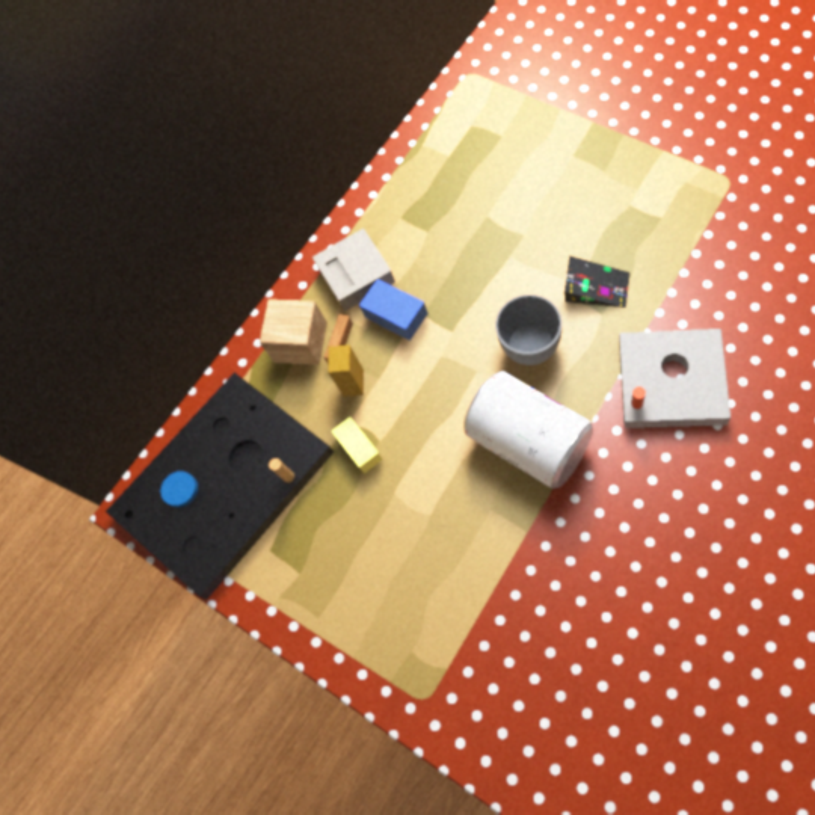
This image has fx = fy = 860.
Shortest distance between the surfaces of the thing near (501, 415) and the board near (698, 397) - 3.7 cm
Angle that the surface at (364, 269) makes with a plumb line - 90 degrees
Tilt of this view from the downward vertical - 24 degrees
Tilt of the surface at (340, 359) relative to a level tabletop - 1 degree
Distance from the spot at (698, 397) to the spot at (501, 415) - 20.3 cm
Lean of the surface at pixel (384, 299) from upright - 90 degrees
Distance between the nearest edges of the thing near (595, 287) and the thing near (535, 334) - 3.1 cm
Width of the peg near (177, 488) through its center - 3.5 cm
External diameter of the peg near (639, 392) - 1.3 cm
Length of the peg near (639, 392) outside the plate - 2.9 cm
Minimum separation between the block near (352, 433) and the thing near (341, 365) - 3.3 cm
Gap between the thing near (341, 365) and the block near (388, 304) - 5.3 cm
